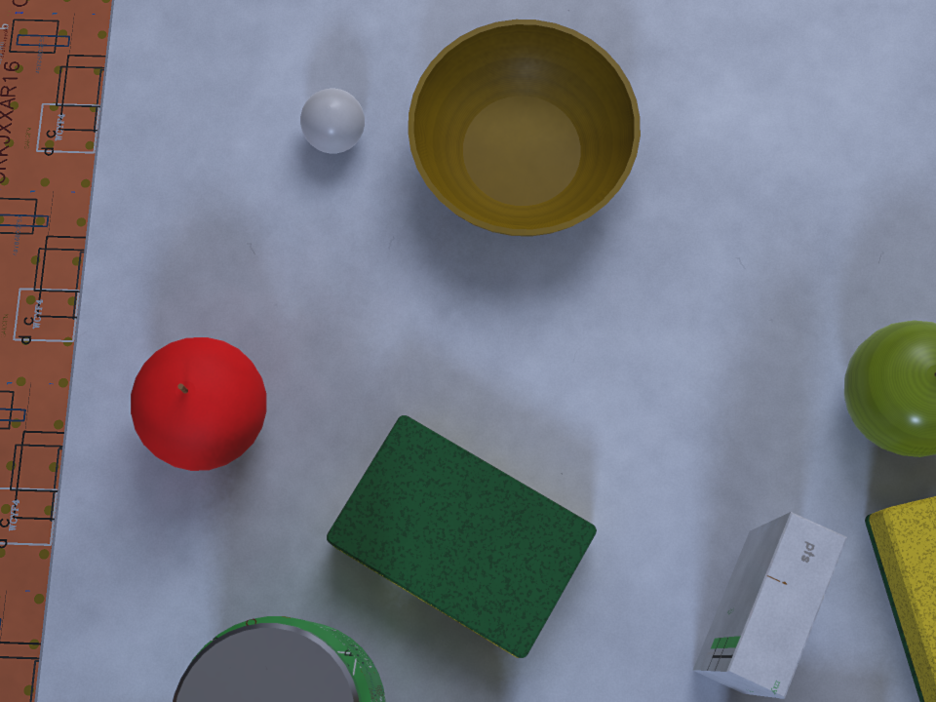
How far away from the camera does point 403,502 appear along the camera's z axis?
0.601 meters

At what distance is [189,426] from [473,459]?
134 mm

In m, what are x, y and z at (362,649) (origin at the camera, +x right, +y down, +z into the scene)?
(-0.050, 0.142, 0.598)

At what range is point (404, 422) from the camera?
0.611 m

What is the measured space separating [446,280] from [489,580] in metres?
0.160

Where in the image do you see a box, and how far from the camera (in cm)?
[770, 605], 53.3 cm

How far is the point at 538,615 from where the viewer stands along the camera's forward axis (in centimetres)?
58.9

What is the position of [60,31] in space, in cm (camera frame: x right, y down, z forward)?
(-44.0, -34.5, 136.2)

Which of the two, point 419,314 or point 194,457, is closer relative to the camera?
point 194,457

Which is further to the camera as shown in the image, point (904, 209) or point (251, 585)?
point (904, 209)

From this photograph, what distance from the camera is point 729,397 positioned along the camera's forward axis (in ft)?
2.108

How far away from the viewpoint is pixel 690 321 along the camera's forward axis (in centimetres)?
65.2

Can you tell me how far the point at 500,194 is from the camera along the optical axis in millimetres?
665

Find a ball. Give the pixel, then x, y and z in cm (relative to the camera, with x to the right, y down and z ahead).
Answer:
(332, 120), at (-6.9, -11.8, 64.5)

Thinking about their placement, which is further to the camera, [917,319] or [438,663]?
[917,319]

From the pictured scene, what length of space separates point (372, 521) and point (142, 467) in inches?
4.96

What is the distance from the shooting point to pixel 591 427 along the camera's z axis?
639mm

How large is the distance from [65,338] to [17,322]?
0.177 ft

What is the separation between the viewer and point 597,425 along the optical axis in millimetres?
639
